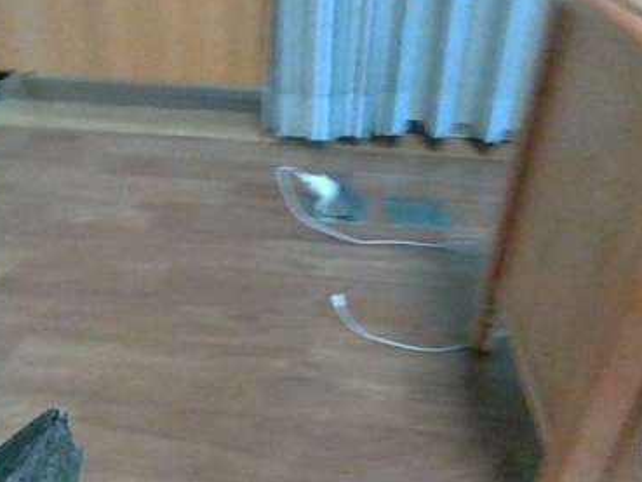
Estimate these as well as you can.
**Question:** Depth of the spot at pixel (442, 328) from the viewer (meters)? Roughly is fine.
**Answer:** 1.07

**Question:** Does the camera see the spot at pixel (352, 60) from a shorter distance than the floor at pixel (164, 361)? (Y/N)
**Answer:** N

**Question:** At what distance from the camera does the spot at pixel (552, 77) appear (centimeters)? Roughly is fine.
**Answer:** 76

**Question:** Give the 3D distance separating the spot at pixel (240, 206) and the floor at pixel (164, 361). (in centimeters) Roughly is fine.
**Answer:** 49

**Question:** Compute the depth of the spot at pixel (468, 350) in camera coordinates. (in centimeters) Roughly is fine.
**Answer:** 102

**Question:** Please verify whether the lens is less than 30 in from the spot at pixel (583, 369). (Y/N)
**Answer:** Y

